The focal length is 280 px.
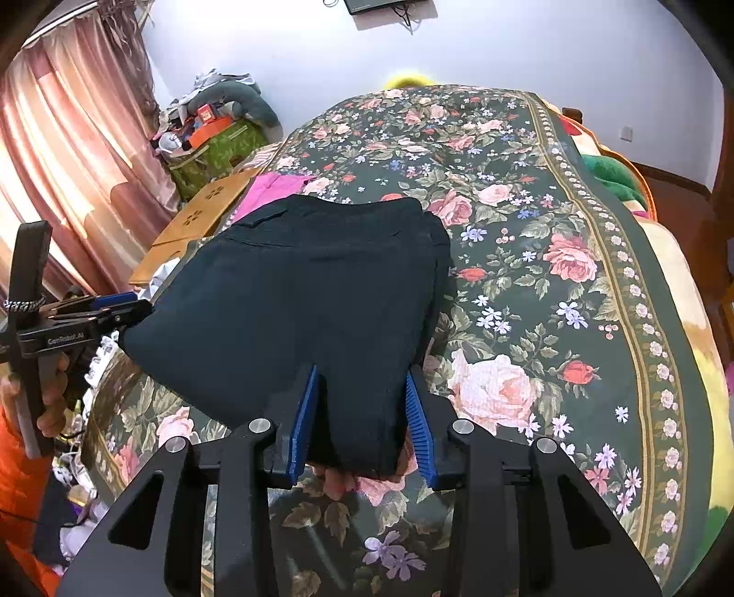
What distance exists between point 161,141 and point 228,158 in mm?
660

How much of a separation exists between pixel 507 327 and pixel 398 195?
244 millimetres

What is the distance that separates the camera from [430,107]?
0.560 m

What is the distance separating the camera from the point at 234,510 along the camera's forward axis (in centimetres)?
4.5

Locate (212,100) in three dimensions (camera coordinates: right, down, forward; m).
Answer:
(-0.899, -1.241, 1.200)

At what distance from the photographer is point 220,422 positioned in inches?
5.01

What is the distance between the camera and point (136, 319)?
18.8 centimetres

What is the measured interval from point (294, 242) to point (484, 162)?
36.7cm

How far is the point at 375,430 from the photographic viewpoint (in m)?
0.101

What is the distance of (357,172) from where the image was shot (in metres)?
0.393

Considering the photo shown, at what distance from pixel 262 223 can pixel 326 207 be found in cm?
7.2

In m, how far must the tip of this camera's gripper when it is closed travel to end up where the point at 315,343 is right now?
0.031

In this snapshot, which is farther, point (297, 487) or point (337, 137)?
point (337, 137)

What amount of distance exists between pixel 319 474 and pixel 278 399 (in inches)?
1.85

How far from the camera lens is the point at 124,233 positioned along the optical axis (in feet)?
4.010

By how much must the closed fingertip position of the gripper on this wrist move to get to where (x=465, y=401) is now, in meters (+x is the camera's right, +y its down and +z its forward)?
(0.056, 0.016, 0.011)

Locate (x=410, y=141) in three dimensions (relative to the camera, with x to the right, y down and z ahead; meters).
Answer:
(0.096, -0.313, 0.471)

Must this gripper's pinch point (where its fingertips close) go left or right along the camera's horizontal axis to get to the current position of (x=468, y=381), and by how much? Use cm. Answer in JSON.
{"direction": "right", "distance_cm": 6.1}

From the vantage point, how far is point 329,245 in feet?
0.673

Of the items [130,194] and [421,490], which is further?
[130,194]

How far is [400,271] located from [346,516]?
5.31 inches

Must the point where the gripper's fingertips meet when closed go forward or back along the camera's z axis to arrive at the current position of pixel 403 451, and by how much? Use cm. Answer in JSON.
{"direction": "back", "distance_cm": 2.0}

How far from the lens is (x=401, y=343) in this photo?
0.127 m

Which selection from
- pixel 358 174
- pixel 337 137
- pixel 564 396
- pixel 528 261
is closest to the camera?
pixel 564 396

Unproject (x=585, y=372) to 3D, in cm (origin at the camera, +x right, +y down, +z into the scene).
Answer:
(13.1, 3.9, 12.3)

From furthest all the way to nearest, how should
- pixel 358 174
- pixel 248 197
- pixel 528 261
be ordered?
pixel 248 197 > pixel 358 174 > pixel 528 261

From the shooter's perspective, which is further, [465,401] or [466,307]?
[466,307]
